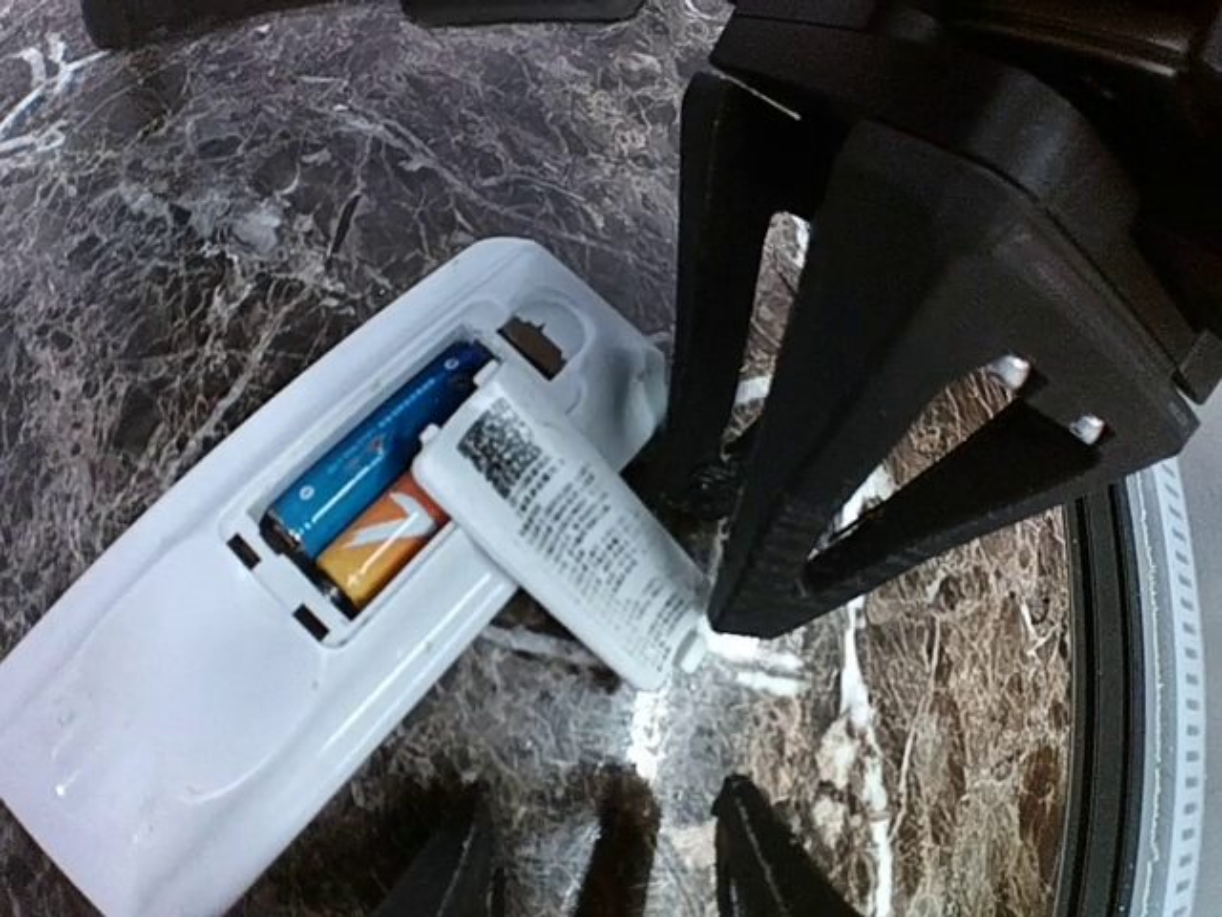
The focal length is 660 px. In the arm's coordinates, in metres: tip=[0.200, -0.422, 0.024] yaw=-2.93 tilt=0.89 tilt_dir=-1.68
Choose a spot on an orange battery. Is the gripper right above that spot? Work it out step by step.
Orange battery: pixel (396, 526)
Going straight down, the gripper lands at: (586, 801)
Error right in the picture ≈ -0.035 m
Error up in the picture ≈ 0.040 m
Picture right, in the arm's axes = (cos(yaw), sin(yaw)) = (cos(-2.93), sin(-2.93)) = (-0.978, -0.210)
Picture up, in the arm's axes = (-sin(yaw), cos(yaw)) = (0.210, -0.978)
Move = error right × picture right + error up × picture up = -0.035 × (-0.978, -0.210) + 0.040 × (0.210, -0.978) = (0.043, -0.032) m
Target = tip + move = (0.200, -0.422) + (0.043, -0.032) = (0.243, -0.454) m
Length of the move = √(0.043² + (-0.032)²) = 0.054 m
Lined up (within 0.02 m)? 0.054 ≥ 0.02, so no
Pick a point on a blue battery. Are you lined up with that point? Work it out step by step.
Blue battery: pixel (312, 514)
Going straight down, the gripper lands at: (586, 801)
Error right in the picture ≈ -0.047 m
Error up in the picture ≈ 0.041 m
Picture right, in the arm's axes = (cos(yaw), sin(yaw)) = (cos(-2.93), sin(-2.93)) = (-0.978, -0.210)
Picture up, in the arm's axes = (-sin(yaw), cos(yaw)) = (0.210, -0.978)
Move = error right × picture right + error up × picture up = -0.047 × (-0.978, -0.210) + 0.041 × (0.210, -0.978) = (0.055, -0.030) m
Target = tip + move = (0.200, -0.422) + (0.055, -0.030) = (0.255, -0.452) m
Length of the move = √(0.055² + (-0.030)²) = 0.063 m
Lined up (within 0.02 m)? 0.063 ≥ 0.02, so no
